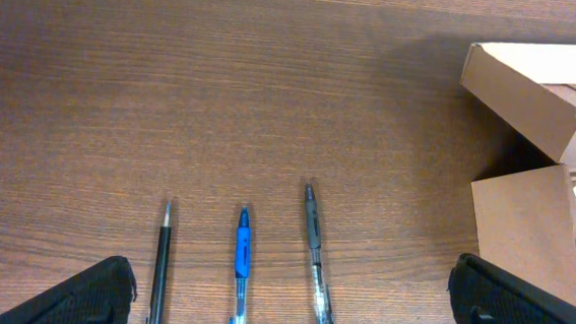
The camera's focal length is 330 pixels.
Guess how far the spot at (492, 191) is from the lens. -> Around 282 millimetres.
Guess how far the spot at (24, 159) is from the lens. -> Around 289 millimetres.
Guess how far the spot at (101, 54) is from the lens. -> Around 312 millimetres.
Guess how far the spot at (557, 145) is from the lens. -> Around 213 millimetres.
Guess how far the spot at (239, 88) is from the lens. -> Around 314 millimetres.
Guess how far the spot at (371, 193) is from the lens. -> Around 303 millimetres.
